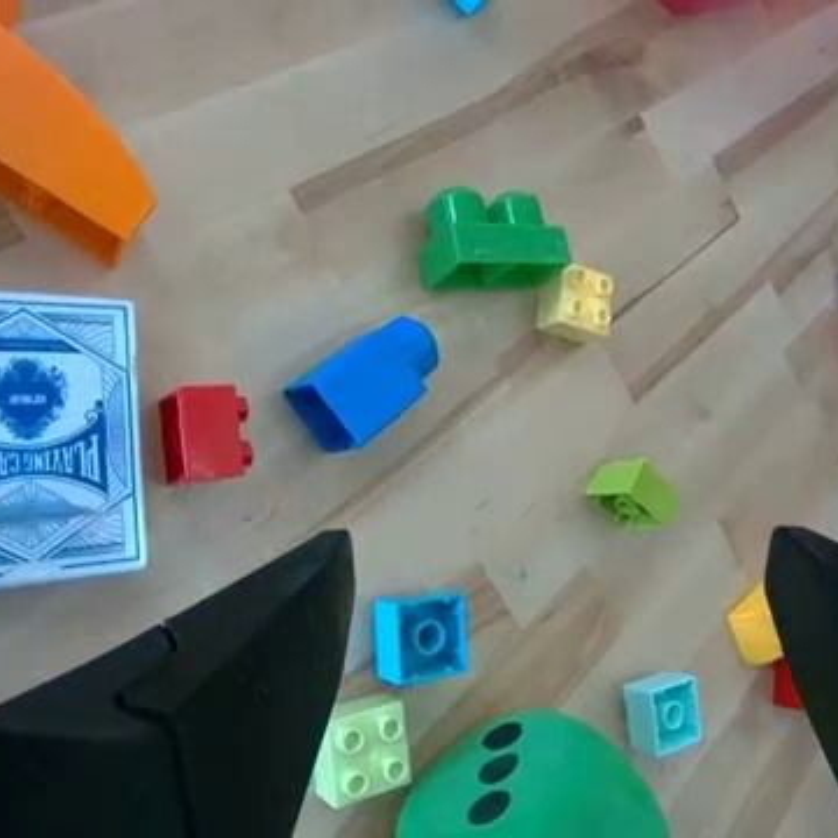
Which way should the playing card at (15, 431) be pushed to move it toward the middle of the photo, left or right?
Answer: Right
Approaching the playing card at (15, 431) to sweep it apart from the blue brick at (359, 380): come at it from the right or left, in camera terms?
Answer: Right
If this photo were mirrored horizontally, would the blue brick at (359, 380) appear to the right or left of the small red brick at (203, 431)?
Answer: Left
